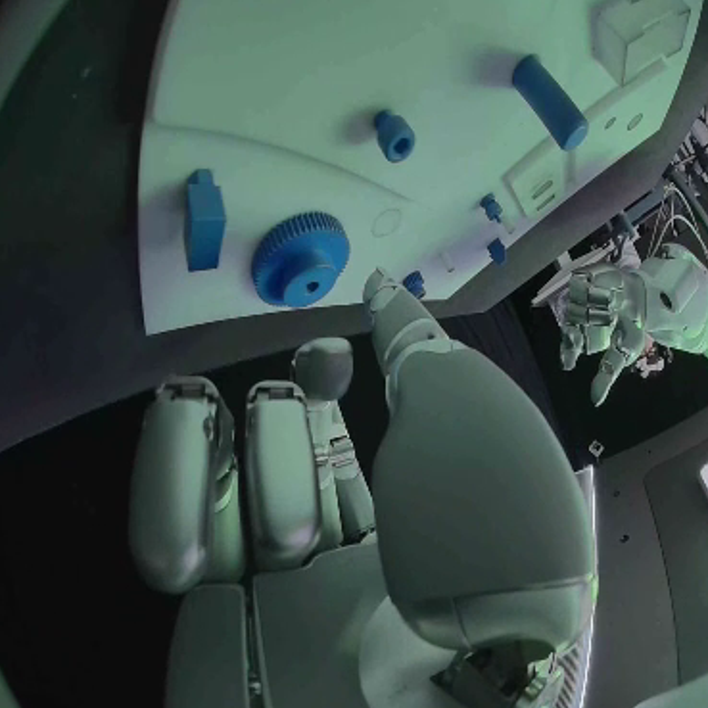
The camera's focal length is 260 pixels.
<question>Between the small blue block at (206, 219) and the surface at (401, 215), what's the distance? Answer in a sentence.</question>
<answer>From the small blue block at (206, 219) to the surface at (401, 215) it is 131 mm.</answer>
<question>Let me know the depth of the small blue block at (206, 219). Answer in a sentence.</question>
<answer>The camera is separated from the small blue block at (206, 219) by 75 mm.</answer>
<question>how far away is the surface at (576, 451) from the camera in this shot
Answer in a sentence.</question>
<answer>The surface at (576, 451) has a depth from the camera of 2307 mm.</answer>
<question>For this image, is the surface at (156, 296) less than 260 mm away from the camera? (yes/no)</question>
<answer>yes</answer>
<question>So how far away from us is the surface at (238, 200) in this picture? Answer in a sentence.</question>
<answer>Relative to the camera, the surface at (238, 200) sits at a depth of 103 mm.</answer>
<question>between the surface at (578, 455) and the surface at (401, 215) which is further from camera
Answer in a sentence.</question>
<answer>As for the surface at (578, 455) and the surface at (401, 215), the farther away is the surface at (578, 455).</answer>
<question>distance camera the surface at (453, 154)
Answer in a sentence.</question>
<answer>Along the camera's viewing axis, the surface at (453, 154) is 126 mm out.</answer>
